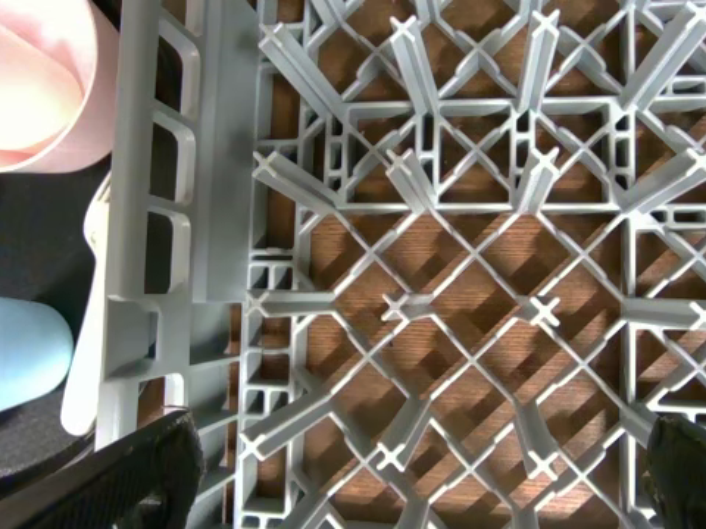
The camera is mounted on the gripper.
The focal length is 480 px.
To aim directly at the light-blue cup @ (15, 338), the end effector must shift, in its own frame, down.
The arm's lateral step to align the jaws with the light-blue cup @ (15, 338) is 8.6in to the left.
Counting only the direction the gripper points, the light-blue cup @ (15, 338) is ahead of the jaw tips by 5.5in.
